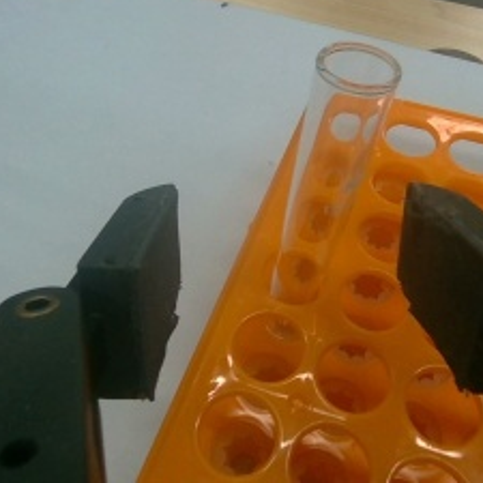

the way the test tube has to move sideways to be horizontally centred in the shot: left.
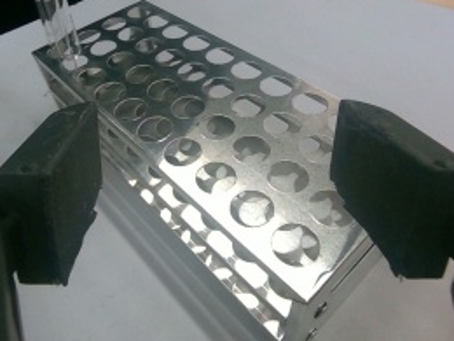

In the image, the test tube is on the left.
